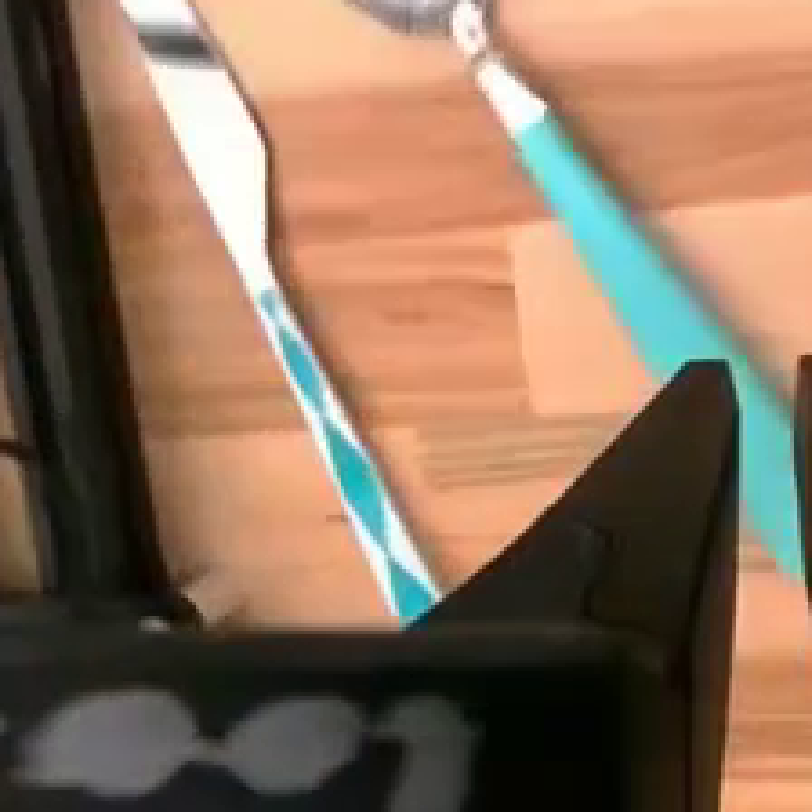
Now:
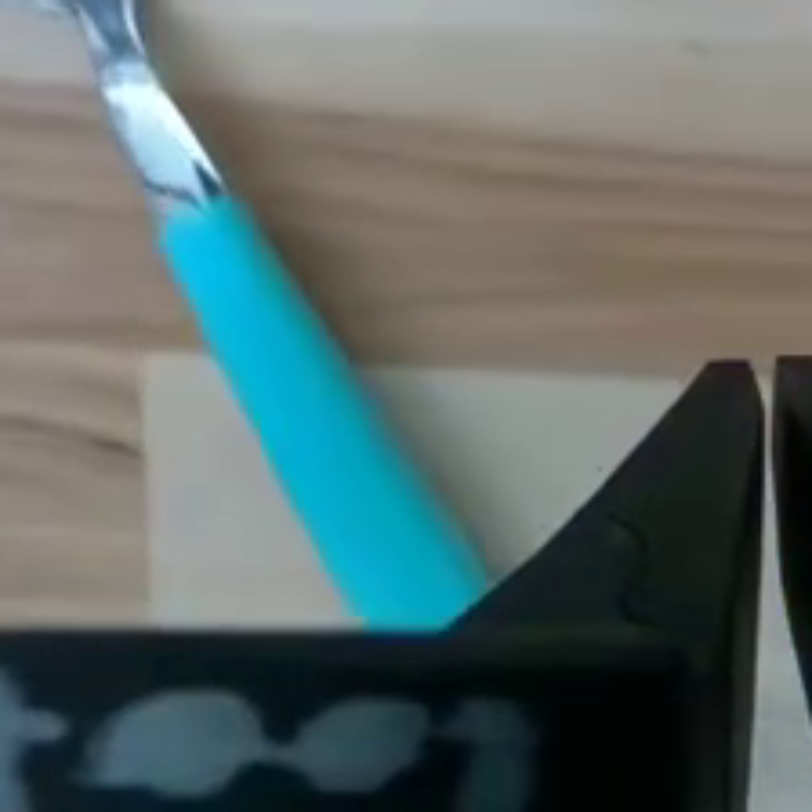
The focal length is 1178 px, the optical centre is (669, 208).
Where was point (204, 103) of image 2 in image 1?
[533, 71]
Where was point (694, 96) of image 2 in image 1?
[805, 14]
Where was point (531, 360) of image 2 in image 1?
[735, 194]
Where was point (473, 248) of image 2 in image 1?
[691, 130]
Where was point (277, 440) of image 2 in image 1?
[592, 251]
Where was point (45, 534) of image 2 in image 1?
[469, 349]
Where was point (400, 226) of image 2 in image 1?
[647, 125]
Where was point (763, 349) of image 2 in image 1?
out of view
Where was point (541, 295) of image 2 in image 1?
[735, 152]
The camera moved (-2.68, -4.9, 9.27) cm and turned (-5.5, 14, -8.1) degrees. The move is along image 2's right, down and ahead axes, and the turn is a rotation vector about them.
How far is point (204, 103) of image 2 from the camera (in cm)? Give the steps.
Match in image 1: (533, 71)
Lens distortion: small
Corrected for the turn = (533, 71) rotated by (5.5, -14, 8.1) degrees = (254, -98)
Shift in y = -98 - 103 = -201 px
Pixels from centre = -98 - 208 = -306 px
Depth = (focal length · move down - pixels from centre · move ahead) / shift = (1178 · (-4.9) - (-306) · 9.27) / (-201) = (-5772.2 - (-2836.62)) / (-201) = -2935.58 / (-201) = 14.6 cm
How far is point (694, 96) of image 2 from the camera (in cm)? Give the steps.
Match in image 1: (805, 14)
Lens distortion: small
Corrected for the turn = (805, 14) rotated by (5.5, -14, 8.1) degrees = (551, -103)
Shift in y = -103 - 96 = -199 px
Pixels from centre = -103 - 208 = -311 px
Depth = (focal length · move down - pixels from centre · move ahead) / shift = (1178 · (-4.9) - (-311) · 9.27) / (-199) = (-5772.2 - (-2882.97)) / (-199) = -2889.23 / (-199) = 14.5 cm
